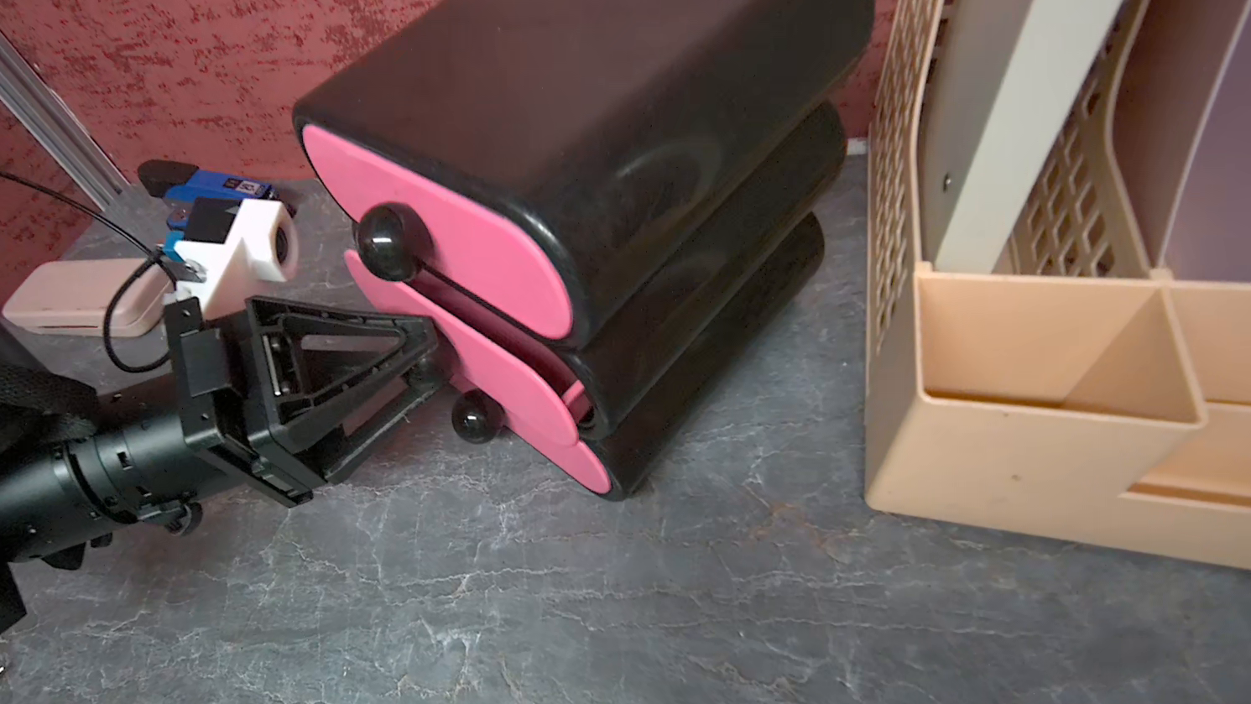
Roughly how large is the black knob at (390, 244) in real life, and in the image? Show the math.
Physical size ≈ 2.9 cm
Edges: (367, 268), (418, 217)
Apparent size = √((418 - 367)² + (268 - 217)²) = 72 px
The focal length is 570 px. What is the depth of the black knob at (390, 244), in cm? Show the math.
Depth = focal length · physical size / apparent size = 570 · 2.9 / 72 = 23.0 cm
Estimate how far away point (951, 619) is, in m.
0.256
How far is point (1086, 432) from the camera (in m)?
0.201
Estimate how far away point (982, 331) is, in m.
0.253
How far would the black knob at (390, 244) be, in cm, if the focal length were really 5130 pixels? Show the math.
Depth = focal length · physical size / apparent size = 5130 · 2.9 / 72 = 206.6 cm
